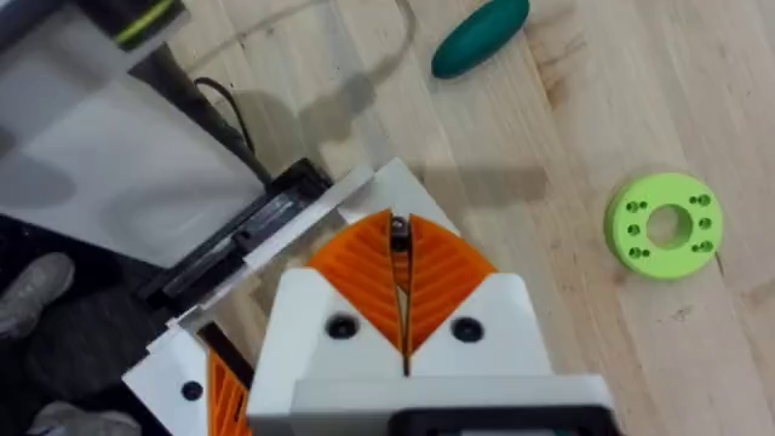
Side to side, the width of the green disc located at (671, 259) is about 3.7 in.
